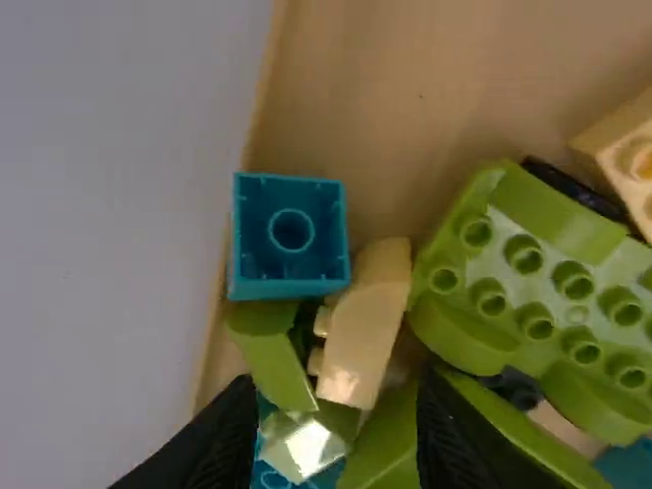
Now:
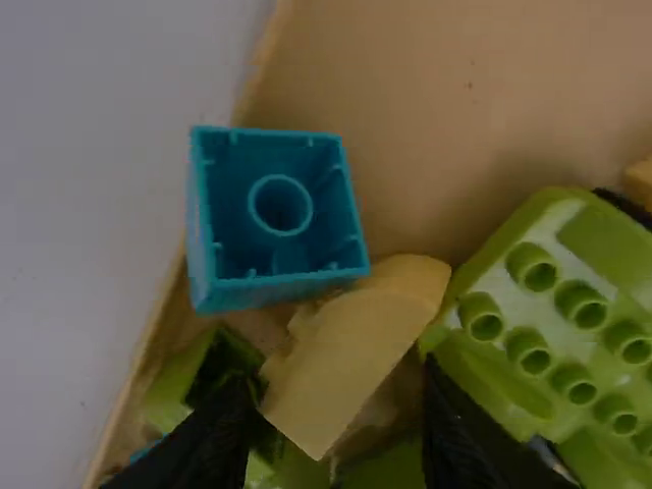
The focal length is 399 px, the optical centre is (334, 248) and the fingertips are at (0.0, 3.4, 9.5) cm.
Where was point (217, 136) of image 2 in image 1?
[250, 179]
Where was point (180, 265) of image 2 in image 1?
[225, 262]
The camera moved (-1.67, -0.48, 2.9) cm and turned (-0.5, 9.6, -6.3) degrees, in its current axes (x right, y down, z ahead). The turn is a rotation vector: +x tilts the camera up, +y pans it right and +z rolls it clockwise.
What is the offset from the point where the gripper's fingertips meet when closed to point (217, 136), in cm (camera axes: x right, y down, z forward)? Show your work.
Match in image 1: (250, 179)
Lens distortion: small
With the camera's turn undone = (250, 179) rotated by (0.5, -9.6, 6.3) degrees = (186, 159)
Shift in x = 186 - 217 = -31 px
Pixels from centre = 186 - 334 = -148 px
Depth = (focal length * move right - pixels from centre * move ahead) / shift = (399 * (-1.67) - (-148) * 2.9) / (-31) = (-666.33 - (-429.2)) / (-31) = -237.13 / (-31) = 7.6 cm
Right of the camera = (x - centre x) * depth / focal length = (217 - 334) * 7.6 / 399 = -2.2 cm
Down from the camera = (y - centre y) * depth / focal length = (136 - 248) * 7.6 / 399 = -2.1 cm
Offset = (right, down, depth) - fingertips = (-2.2, -2.1, 7.6) - (0.0, 3.4, 9.5) = (-2.2, -5.5, -1.9) cm
Would the fingertips close on that exact spot? no
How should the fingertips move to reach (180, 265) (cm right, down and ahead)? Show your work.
Match in image 1: (225, 262)
Lens distortion: too large to triangulate
Depth by eye: about 11.0 cm
Right of the camera = (x - centre x) * depth / focal length = (180 - 334) * 11.0 / 399 = -4.2 cm
Down from the camera = (y - centre y) * depth / focal length = (265 - 248) * 11.0 / 399 = 0.5 cm
Offset = (right, down, depth) - fingertips = (-4.2, 0.5, 11.0) - (0.0, 3.4, 9.5) = (-4.2, -2.9, 1.5) cm
Would the fingertips close on that exact spot? no
